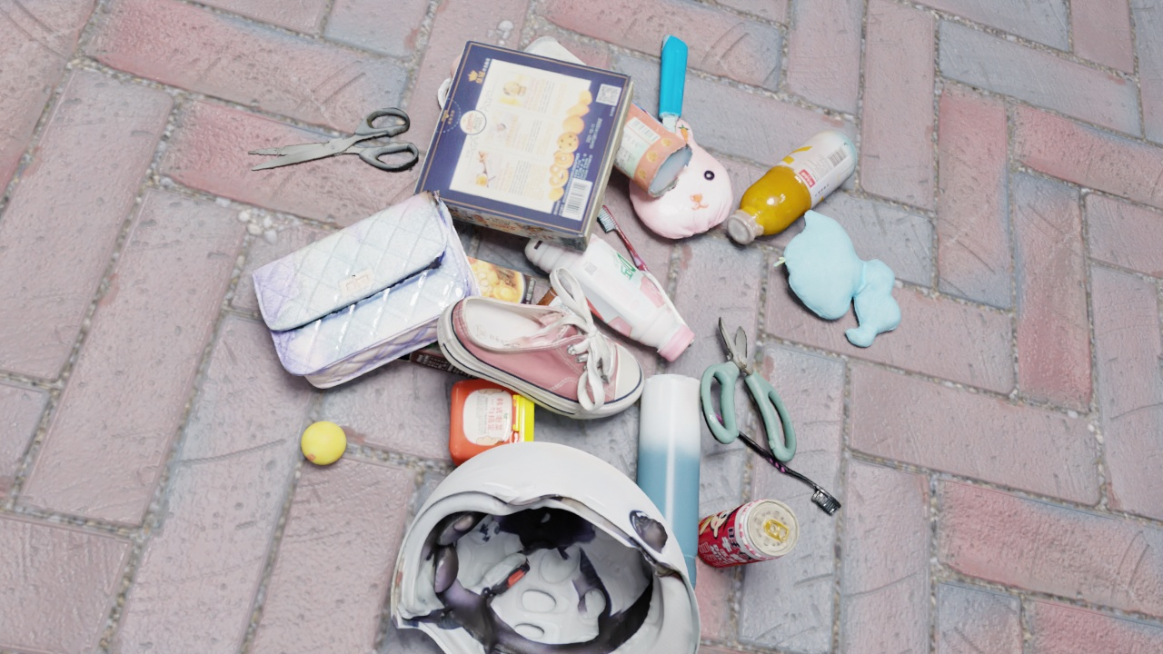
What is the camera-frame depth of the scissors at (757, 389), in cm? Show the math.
Edge pixels: (718, 320), (793, 457)
Actual size across the line of sight ≈ 16.6 cm
Apparent size = √((793 − 718)² + (457 − 320)²) = 156 px
Focal length ≈ 830 px
Depth = focal length × actual size / apparent size = 830 × 16.6 / 156 = 88.3 cm
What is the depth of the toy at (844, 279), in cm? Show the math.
Edge pixels: (792, 239), (895, 328)
Actual size across the line of sight ≈ 15.7 cm
Apparent size = √((895 − 792)² + (328 − 239)²) = 136 px
Depth = focal length × actual size / apparent size = 830 × 15.7 / 136 = 95.8 cm
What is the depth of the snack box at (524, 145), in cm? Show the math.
Edge pixels: (547, 57), (499, 230)
Actual size across the line of sight ≈ 18.4 cm
Apparent size = √((547 − 499)² + (230 − 57)²) = 180 px
Depth = focal length × actual size / apparent size = 830 × 18.4 / 180 = 84.8 cm
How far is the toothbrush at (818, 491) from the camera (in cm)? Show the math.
Edge pixels: (738, 431), (835, 512)
Actual size across the line of sight ≈ 13.5 cm
Apparent size = √((835 − 738)² + (512 − 431)²) = 126 px
Depth = focal length × actual size / apparent size = 830 × 13.5 / 126 = 88.9 cm
